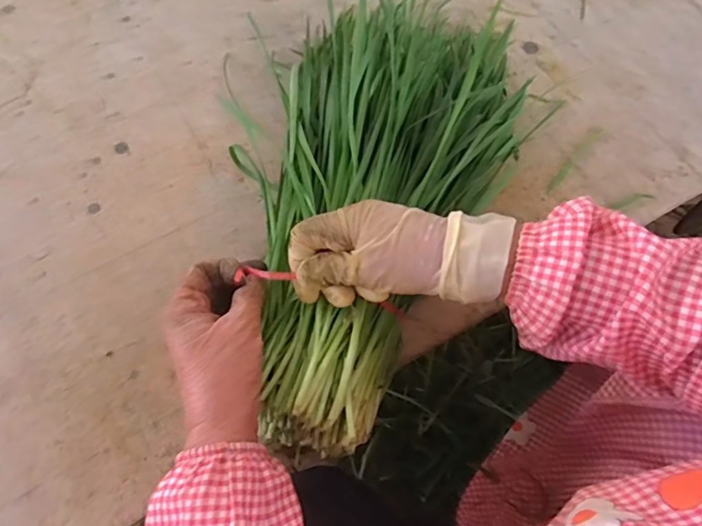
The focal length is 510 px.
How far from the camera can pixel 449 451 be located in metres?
0.72

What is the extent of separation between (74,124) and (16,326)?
0.696 ft

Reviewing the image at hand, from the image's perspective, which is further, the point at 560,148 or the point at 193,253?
the point at 560,148

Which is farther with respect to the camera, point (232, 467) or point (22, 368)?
point (22, 368)

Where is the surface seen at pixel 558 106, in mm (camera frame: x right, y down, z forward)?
(206, -155, 523)

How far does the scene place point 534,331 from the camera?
30.4 centimetres

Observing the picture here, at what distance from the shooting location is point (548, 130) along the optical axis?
0.52m

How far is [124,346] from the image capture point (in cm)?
42.2

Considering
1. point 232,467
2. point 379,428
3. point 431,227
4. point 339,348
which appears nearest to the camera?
point 232,467

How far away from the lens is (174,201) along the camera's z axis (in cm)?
47.5

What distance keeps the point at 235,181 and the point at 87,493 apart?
293mm

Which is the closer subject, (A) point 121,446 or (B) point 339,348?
(B) point 339,348

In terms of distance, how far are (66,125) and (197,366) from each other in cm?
34.4

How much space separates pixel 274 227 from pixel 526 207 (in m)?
0.24

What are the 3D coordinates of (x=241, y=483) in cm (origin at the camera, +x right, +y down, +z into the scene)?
(-6.1, 12.2, 27.5)

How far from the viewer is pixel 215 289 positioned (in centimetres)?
35.4

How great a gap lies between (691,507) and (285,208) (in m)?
0.31

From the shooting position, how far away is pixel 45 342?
1.383 feet

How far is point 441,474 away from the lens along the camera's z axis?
71.1 cm

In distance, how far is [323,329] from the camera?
0.34m

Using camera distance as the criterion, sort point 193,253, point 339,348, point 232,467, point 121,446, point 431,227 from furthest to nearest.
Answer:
point 193,253
point 121,446
point 339,348
point 431,227
point 232,467

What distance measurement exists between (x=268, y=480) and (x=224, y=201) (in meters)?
0.27

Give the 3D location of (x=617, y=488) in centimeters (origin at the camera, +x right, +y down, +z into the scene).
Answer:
(14.1, 12.1, 27.3)
